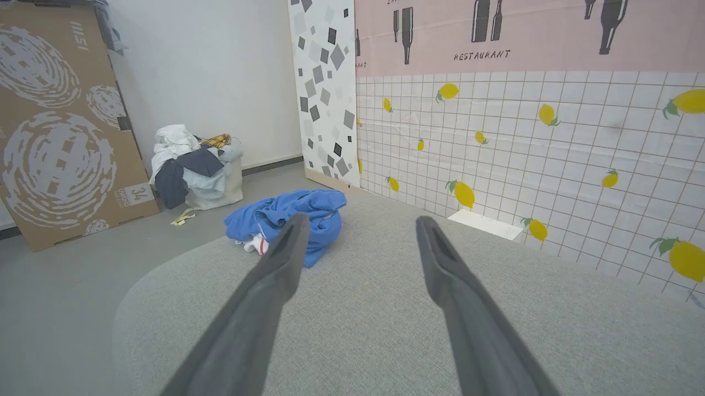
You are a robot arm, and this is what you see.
Along the camera's viewing axis, pixel (535,238) is 852 mm out.
The z-distance from the camera to pixel (360,312) is 303 mm.
Pixel (580,72) is at a depth of 654 mm.
In camera coordinates, pixel (298,14) has a depth of 1360 mm.
